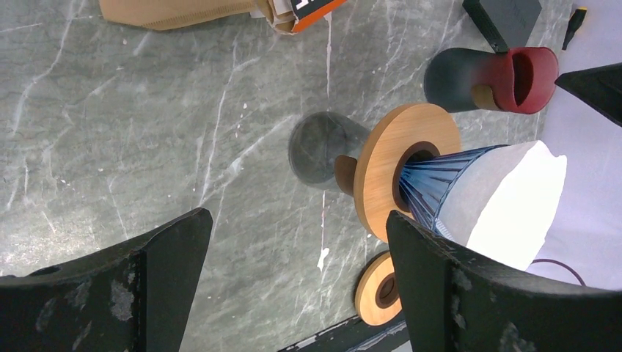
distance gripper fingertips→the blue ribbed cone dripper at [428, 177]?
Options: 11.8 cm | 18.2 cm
11.8 cm
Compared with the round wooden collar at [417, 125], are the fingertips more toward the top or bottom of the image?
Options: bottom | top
bottom
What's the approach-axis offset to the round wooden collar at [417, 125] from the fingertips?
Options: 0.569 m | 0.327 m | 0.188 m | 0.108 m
0.108 m
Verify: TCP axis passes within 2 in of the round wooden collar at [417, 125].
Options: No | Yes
No
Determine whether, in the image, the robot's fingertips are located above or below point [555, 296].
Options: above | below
above
